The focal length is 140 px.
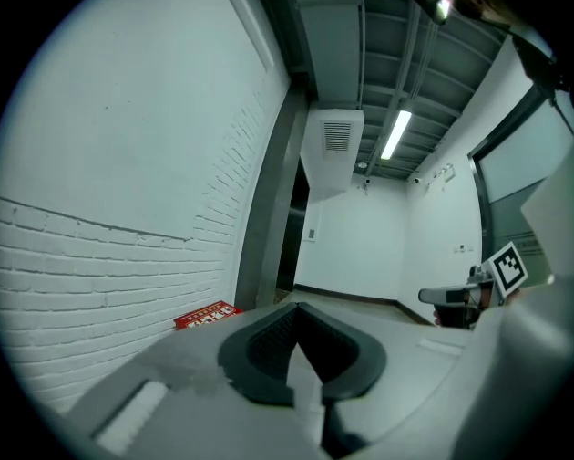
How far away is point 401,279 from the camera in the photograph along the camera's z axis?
261.6 centimetres

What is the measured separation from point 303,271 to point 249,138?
2906mm

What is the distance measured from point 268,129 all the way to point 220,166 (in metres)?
0.755

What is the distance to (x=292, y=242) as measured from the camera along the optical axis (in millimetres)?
3242

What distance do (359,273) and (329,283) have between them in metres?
0.743

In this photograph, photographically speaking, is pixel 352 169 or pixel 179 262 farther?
pixel 352 169

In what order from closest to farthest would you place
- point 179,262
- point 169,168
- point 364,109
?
point 169,168 → point 179,262 → point 364,109

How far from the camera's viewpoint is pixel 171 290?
548 millimetres

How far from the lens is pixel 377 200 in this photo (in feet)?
9.883

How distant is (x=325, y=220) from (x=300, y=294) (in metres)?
1.841

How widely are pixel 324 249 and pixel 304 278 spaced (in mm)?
846

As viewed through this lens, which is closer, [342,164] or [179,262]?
[179,262]

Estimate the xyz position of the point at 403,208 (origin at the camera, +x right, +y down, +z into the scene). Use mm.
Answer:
(2932, -547, 2833)

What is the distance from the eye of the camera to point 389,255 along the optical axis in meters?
2.779

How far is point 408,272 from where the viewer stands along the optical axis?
2387 millimetres

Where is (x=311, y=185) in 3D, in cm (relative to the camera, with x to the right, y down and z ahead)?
(59.8, -110.3, 329.7)

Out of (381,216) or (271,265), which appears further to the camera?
(381,216)

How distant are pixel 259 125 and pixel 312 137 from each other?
3.739 feet

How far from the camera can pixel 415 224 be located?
2.372 meters

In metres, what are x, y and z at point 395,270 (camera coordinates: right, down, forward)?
(2.590, 0.971, 2.691)

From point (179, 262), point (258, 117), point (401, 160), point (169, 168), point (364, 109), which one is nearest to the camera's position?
point (169, 168)

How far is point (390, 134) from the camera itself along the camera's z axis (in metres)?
1.601

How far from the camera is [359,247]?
297.1 cm
